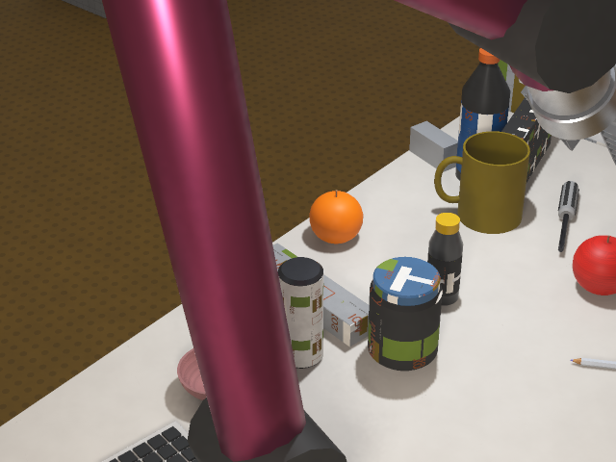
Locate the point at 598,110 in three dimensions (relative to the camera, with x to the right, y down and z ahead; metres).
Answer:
(0.253, -0.105, 1.024)

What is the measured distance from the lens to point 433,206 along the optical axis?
1696 mm

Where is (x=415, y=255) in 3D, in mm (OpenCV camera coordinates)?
(146, 33, 1599)

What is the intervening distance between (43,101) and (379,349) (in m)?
2.032

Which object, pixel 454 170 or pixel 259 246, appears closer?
pixel 259 246

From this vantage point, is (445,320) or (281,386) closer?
(281,386)

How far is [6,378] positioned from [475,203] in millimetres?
1112

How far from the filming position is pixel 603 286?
4.887ft

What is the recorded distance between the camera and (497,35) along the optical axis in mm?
912

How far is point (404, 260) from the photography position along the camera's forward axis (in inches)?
55.01

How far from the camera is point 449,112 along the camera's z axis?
3.141 m

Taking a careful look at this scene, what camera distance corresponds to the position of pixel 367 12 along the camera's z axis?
365.4 cm

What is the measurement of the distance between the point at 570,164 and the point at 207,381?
0.950 metres

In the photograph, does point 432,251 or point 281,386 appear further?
point 432,251

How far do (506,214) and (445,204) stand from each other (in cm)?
10.9

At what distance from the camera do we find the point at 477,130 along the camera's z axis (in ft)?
5.521

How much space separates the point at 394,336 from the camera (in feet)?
4.507

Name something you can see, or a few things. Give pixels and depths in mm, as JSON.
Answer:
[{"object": "screwdriver", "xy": [567, 208], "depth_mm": 1649}, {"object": "mug", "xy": [489, 185], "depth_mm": 1594}]
